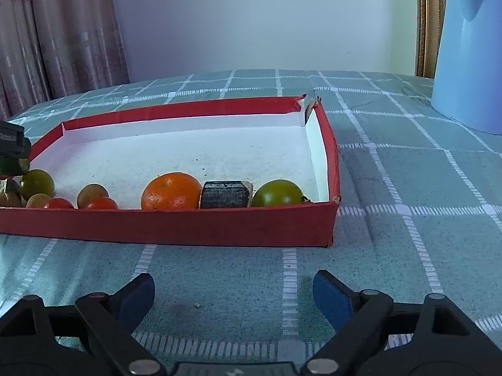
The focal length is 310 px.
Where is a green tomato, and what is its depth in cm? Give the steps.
Location: (277, 193)
Edges: (254, 194), (301, 191)
Span in the image = √((301 - 254)² + (194 - 191)²) = 47 px
Real span ≈ 2.9 cm
Distance from the camera = focal length · real span / span in the image = 310 · 2.9 / 47 = 19.1 cm
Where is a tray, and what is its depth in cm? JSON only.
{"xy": [156, 225], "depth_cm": 18.3}
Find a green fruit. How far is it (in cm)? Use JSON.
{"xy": [37, 184], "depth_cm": 23.9}
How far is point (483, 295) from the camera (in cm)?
13.0
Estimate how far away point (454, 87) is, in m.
0.334
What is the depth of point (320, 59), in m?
0.968
